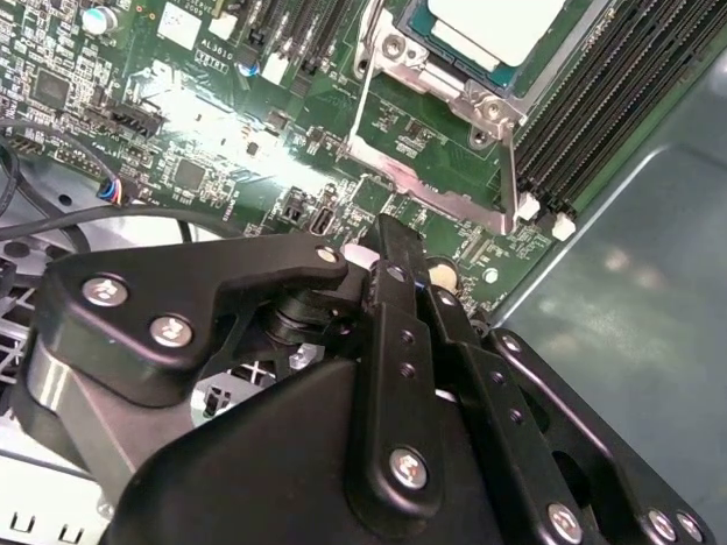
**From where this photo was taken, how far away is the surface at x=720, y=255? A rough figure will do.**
6 inches

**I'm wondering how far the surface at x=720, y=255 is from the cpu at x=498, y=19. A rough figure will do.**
4 inches

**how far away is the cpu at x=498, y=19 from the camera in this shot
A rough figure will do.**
6 inches

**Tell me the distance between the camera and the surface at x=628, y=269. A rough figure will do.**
7 inches

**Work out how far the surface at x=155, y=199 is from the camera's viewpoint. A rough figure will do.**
8 inches

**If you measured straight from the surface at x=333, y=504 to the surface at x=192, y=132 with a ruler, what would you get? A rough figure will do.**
7 inches

